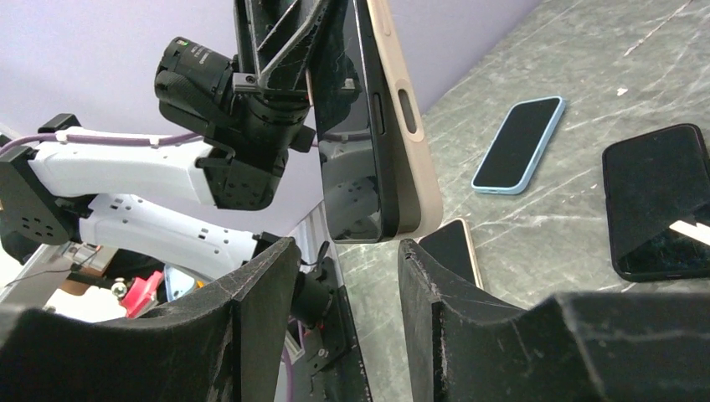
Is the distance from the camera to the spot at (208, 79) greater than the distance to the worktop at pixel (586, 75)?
nope
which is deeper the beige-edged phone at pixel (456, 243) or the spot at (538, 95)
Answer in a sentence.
That's the spot at (538, 95).
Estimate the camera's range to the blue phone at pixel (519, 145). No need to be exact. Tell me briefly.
Somewhere near 46 centimetres.
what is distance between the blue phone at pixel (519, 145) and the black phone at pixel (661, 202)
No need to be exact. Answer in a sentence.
My estimate is 18 centimetres.
